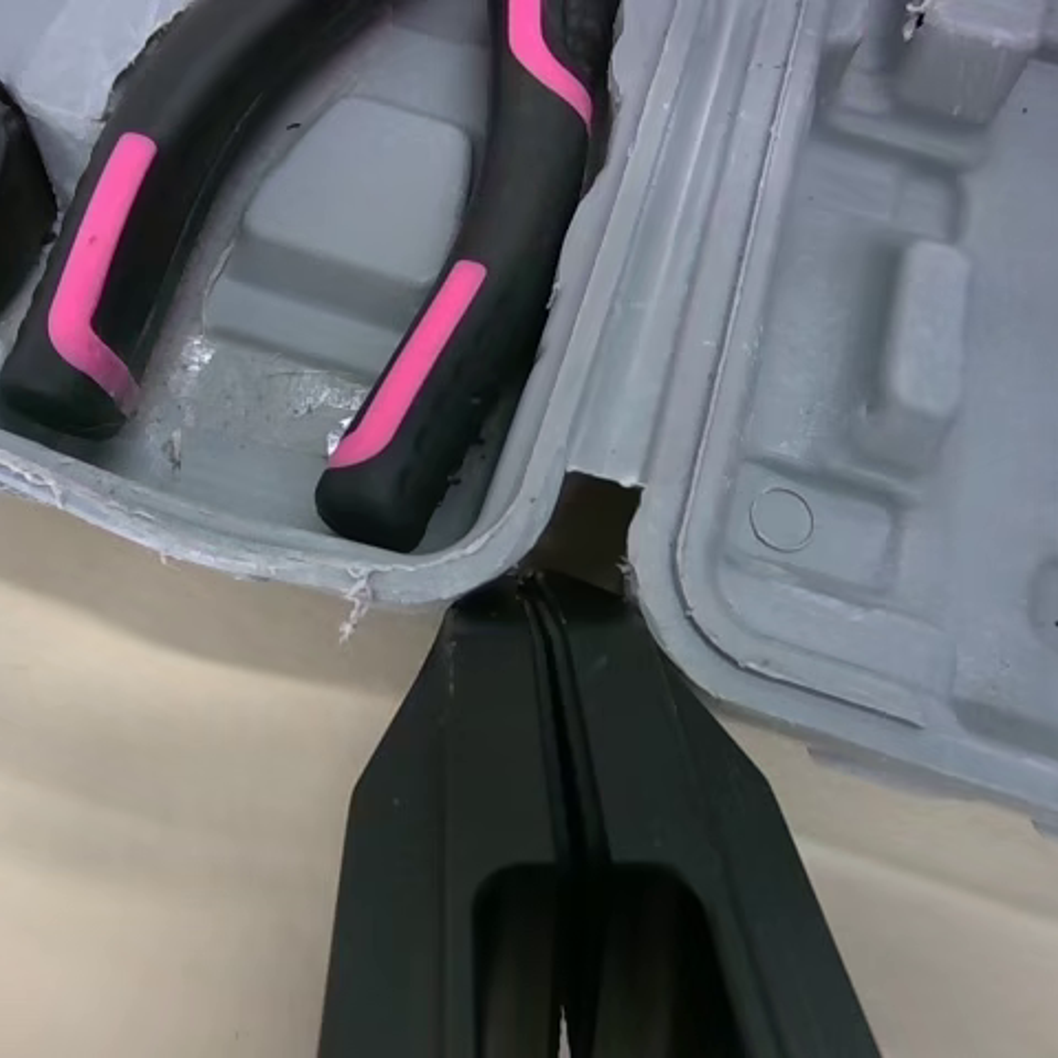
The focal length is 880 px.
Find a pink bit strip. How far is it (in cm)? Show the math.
Pixel: (391, 402)
Edge pixels: (350, 465), (480, 263)
Size in the image = √((480 − 350)² + (465 − 263)²) = 240 px
Actual size ≈ 2.7 cm
Distance from the camera = focal length × actual size ÷ size in the image = 880 × 2.7 ÷ 240 = 9.9 cm
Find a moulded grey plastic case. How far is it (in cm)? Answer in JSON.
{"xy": [856, 325], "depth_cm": 10.9}
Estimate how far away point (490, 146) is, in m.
0.107
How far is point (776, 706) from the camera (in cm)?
8.0
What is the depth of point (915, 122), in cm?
12.1
